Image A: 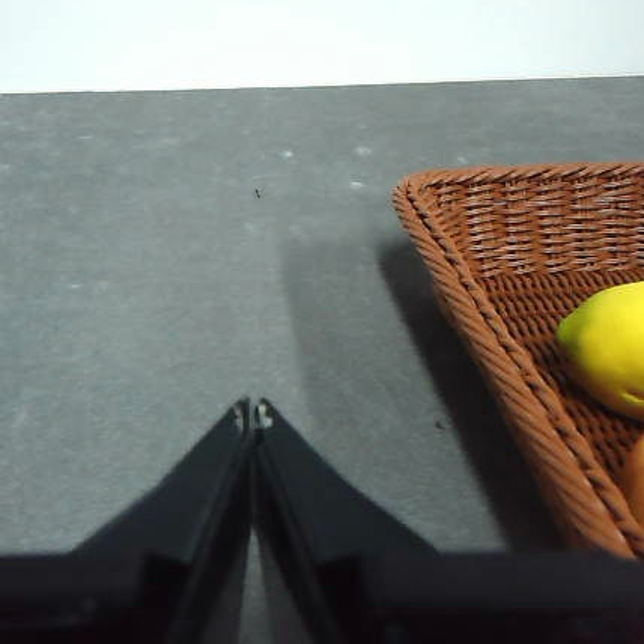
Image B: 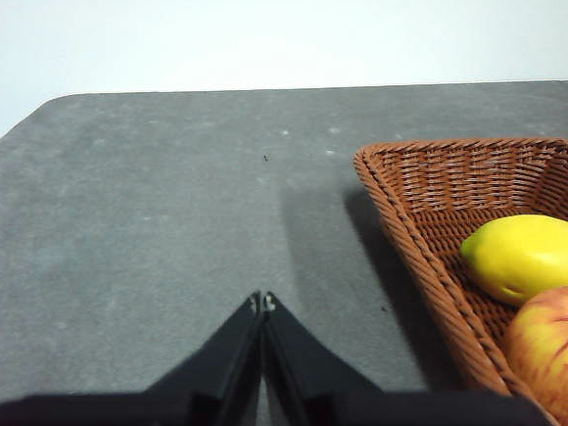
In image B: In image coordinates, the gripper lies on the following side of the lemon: left.
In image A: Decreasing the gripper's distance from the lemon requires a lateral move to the right.
